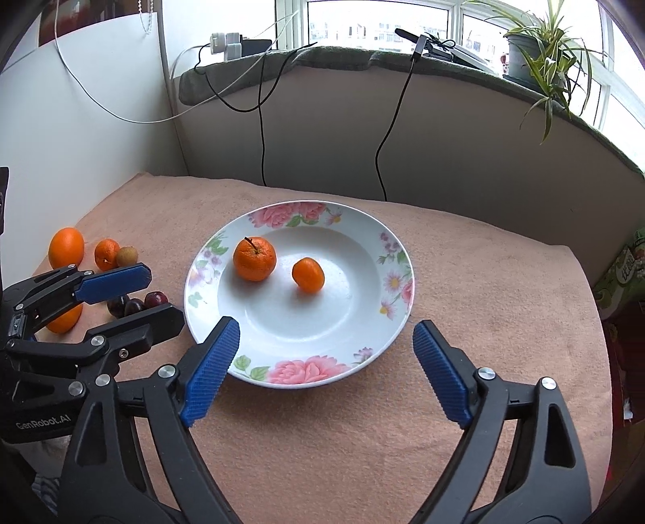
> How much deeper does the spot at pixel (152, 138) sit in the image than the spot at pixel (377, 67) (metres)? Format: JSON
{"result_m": 0.131}
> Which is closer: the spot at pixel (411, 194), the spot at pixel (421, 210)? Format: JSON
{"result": "spot at pixel (421, 210)"}
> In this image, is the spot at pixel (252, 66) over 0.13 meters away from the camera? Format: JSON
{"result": true}
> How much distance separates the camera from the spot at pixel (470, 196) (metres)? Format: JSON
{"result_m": 0.381}
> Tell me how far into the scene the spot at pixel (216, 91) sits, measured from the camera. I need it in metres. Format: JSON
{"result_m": 0.380}
